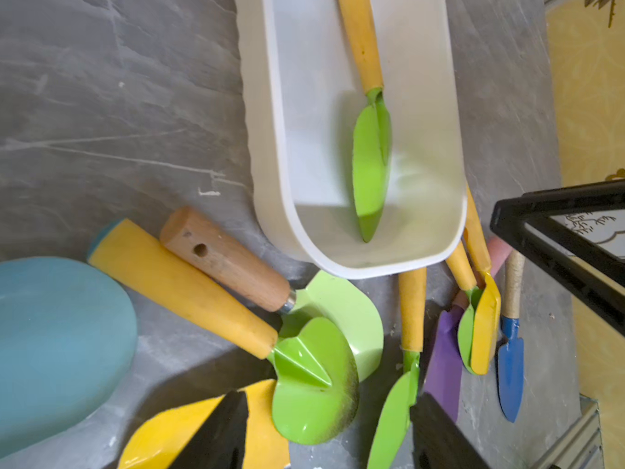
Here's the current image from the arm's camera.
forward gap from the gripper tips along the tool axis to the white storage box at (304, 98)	19 centimeters
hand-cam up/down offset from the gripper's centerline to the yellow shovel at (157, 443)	down: 7 centimeters
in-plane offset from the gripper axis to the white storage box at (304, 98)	left: 1 centimeter / up: 7 centimeters
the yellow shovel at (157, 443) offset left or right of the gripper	left: 9 centimeters
